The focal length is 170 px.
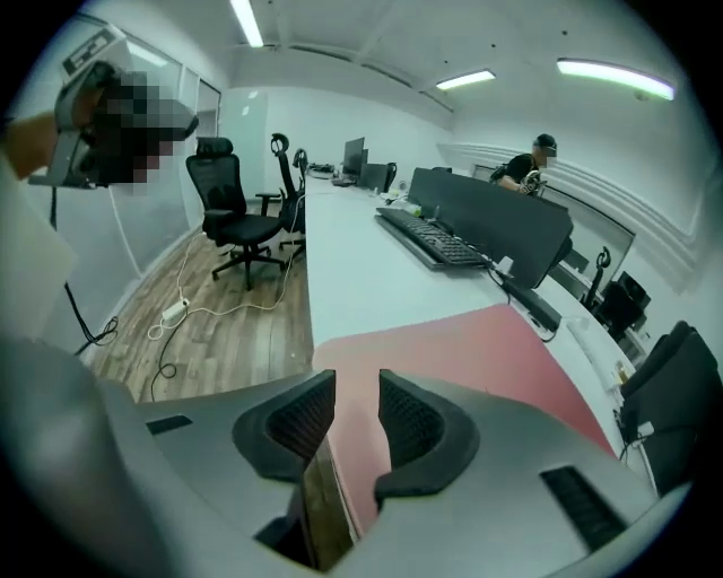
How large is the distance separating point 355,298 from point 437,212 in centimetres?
66.5

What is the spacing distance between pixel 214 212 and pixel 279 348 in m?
0.925

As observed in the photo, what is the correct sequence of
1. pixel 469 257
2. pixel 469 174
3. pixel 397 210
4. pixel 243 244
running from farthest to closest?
1. pixel 469 174
2. pixel 243 244
3. pixel 397 210
4. pixel 469 257

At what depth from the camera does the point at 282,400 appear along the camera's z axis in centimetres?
6.0

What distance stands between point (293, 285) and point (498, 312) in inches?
54.58

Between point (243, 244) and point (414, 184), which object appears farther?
point (243, 244)

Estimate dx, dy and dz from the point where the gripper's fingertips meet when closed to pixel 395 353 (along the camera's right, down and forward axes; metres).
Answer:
(0.050, 0.029, 0.084)

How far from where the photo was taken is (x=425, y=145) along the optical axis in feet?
10.900

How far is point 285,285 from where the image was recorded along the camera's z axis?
1.367 meters

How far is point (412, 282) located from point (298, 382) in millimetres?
276

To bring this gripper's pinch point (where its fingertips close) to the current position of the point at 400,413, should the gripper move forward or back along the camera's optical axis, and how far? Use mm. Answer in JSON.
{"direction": "back", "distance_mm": 26}

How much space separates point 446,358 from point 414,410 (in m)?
0.154

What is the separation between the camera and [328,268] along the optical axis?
306 mm

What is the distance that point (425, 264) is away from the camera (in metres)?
0.385

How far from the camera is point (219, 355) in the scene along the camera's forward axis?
776 millimetres

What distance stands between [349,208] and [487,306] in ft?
2.085

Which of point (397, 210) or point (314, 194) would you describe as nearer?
point (397, 210)

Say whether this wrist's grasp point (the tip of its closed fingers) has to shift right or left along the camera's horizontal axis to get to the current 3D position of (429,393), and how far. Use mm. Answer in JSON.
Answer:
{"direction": "right", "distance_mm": 42}

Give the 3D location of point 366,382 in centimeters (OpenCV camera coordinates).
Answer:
(0.7, 10.0, 16.0)

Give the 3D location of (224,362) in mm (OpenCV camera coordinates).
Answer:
(-750, 436, 750)

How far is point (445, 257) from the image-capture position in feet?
1.140

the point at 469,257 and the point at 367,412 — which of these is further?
the point at 469,257

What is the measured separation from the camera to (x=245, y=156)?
2472 millimetres

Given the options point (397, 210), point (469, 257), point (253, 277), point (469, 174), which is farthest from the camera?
point (469, 174)

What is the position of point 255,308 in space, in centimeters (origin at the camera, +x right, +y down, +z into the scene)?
(-74.1, 17.4, 110.6)

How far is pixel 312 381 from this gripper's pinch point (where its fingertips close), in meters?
0.029

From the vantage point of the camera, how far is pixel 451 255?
1.171 ft
